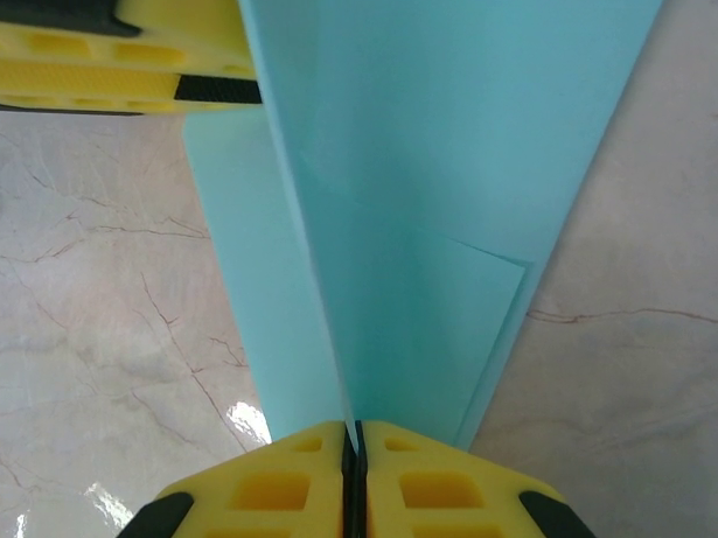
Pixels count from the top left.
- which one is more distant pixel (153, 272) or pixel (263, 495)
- pixel (153, 272)
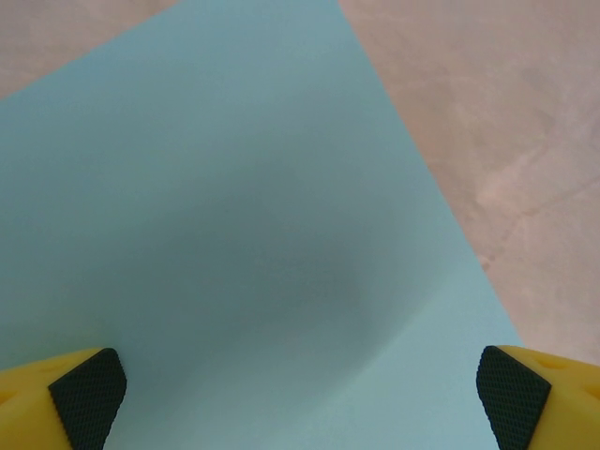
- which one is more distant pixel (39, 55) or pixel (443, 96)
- pixel (443, 96)
